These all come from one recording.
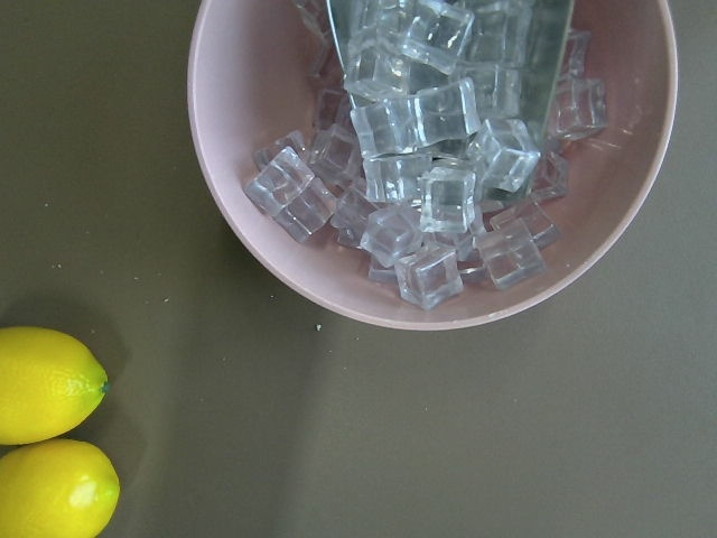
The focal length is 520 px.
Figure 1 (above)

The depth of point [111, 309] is 337 mm.
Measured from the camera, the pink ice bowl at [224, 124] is 244 mm away.
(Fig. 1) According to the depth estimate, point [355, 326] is 327 mm from the camera.
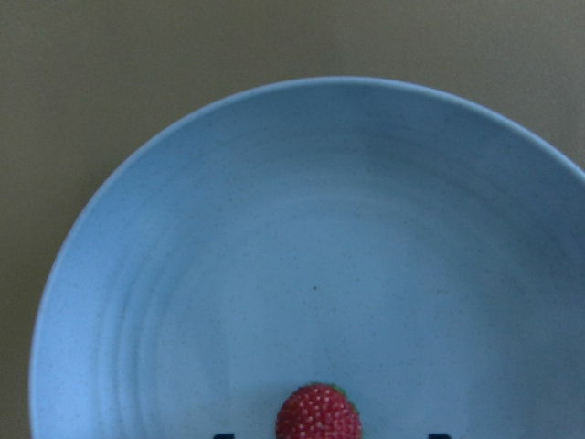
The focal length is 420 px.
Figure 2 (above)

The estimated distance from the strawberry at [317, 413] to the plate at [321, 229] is 69 mm.
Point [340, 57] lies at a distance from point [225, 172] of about 66 mm.
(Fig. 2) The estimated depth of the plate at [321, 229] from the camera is 169 mm.
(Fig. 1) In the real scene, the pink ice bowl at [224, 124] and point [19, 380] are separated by 187 mm, point to point.
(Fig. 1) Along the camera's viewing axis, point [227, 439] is 341 mm out.
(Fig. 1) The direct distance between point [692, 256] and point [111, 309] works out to 363 mm.
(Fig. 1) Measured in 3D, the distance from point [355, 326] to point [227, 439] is 114 mm.
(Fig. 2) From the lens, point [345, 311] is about 168 mm away.
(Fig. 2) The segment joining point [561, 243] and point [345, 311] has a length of 80 mm.
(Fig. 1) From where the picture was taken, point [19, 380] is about 288 mm away.
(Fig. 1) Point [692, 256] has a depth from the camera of 307 mm.
